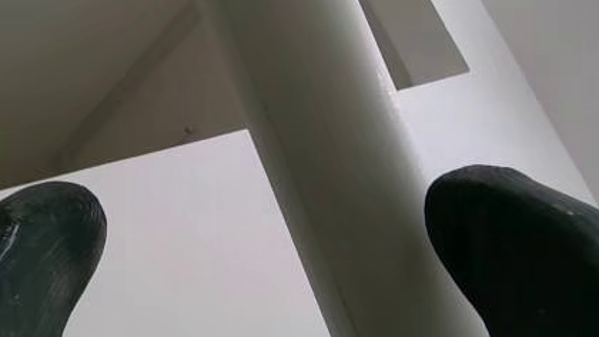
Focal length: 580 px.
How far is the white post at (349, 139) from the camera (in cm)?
10.0
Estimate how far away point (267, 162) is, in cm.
10.4
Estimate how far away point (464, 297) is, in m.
0.09
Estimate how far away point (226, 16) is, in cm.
10.0
